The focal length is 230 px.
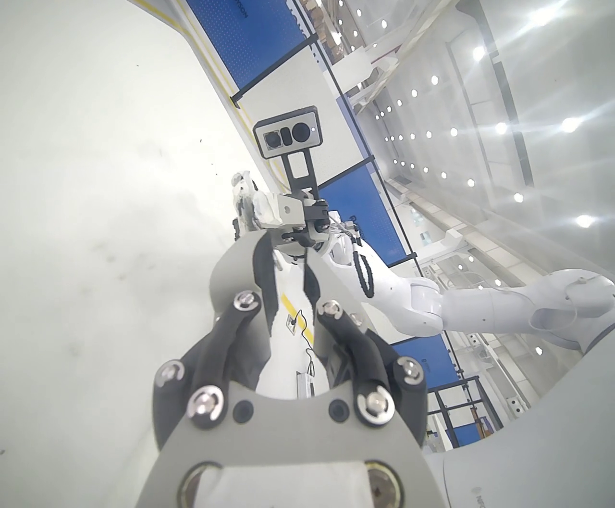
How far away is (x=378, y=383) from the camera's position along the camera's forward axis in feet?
0.215

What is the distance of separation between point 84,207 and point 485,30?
647.2cm

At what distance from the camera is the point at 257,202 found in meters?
0.142

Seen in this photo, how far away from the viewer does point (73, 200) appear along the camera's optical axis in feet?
0.577

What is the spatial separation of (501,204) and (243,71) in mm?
6435

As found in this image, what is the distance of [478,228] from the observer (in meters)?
6.380

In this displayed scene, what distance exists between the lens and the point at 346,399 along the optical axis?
0.062 meters

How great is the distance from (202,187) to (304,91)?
268.2 centimetres

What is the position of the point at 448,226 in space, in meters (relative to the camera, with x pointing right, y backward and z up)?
(4.478, -6.713, 0.789)

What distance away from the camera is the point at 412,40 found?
5.231 meters

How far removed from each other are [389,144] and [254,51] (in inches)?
266.62

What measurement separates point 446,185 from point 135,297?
337.48 inches

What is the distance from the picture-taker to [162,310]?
0.700ft

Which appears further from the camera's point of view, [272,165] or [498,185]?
[498,185]

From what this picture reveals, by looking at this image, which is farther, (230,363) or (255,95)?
(255,95)

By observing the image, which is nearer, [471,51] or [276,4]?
[276,4]

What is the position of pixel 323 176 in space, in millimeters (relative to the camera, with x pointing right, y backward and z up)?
(325, -2946, 990)

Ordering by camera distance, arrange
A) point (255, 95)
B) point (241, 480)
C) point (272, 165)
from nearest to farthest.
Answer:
point (241, 480) < point (255, 95) < point (272, 165)

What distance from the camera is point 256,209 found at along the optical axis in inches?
5.58

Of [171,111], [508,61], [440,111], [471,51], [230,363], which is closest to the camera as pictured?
[230,363]

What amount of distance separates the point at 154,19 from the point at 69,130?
0.417m

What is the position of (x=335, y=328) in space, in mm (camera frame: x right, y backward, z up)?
(13, -78, -26)

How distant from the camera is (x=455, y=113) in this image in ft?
17.809
